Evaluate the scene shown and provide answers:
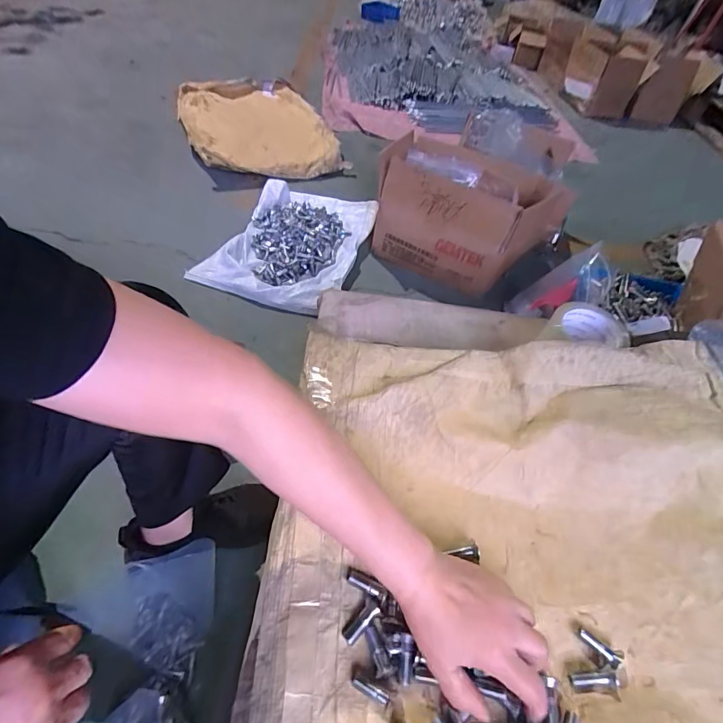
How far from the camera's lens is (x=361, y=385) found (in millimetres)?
493

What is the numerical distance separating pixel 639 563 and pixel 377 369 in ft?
1.070

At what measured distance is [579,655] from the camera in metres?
0.369

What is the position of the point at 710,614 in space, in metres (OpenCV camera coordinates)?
(0.316, 0.229, 0.383)

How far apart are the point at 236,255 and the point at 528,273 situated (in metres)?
0.919

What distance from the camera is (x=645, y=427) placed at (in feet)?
1.523

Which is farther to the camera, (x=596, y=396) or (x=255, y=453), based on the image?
(x=596, y=396)

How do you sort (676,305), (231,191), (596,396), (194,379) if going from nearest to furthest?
(194,379) < (596,396) < (676,305) < (231,191)

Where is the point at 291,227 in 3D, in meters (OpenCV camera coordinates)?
(-0.198, -0.380, 1.199)

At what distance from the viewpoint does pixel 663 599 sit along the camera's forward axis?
39.5cm

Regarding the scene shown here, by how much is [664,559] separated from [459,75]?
2636 millimetres

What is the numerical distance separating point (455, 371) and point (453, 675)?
288 millimetres

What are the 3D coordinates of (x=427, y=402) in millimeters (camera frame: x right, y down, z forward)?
(73, 46, 470)

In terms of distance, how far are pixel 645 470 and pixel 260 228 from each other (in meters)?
1.093

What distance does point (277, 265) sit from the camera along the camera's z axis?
1.102 metres

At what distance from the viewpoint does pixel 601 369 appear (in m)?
0.510

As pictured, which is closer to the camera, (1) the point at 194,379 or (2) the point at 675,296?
(1) the point at 194,379

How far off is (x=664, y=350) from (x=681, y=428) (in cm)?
10.2

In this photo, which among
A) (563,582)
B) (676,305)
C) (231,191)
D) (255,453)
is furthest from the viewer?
(231,191)

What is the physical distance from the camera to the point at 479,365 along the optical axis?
502 mm

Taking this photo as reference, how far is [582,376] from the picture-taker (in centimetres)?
50.8

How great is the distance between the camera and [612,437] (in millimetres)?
456

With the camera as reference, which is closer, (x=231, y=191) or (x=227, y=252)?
(x=227, y=252)
